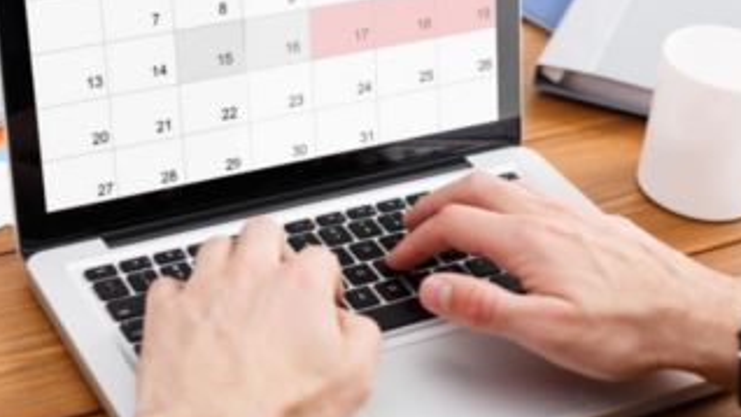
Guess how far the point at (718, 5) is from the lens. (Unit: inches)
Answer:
54
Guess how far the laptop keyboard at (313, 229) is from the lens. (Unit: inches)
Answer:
45
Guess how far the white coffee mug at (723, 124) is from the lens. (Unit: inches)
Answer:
46
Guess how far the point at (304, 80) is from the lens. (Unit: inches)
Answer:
45
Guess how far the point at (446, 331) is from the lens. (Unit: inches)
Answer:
42
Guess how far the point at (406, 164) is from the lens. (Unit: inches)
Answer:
47
